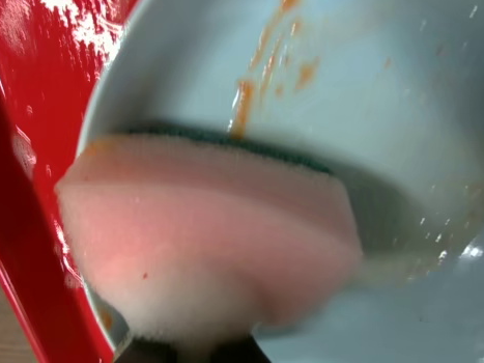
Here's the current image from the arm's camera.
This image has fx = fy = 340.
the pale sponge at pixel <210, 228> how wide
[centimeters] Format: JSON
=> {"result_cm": 4}
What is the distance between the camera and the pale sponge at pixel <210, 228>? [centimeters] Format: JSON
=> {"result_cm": 7}
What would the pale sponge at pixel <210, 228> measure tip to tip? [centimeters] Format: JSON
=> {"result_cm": 7}
